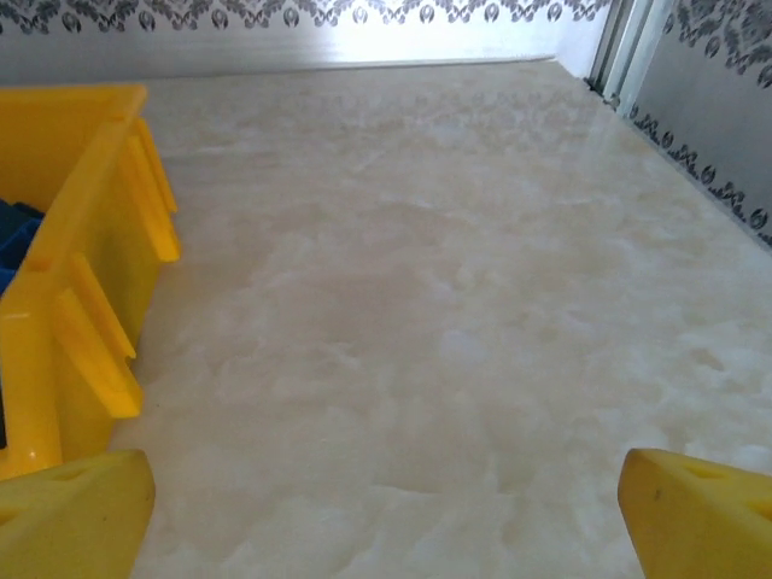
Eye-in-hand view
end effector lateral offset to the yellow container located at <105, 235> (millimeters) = left 104
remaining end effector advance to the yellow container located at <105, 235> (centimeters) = 9.8
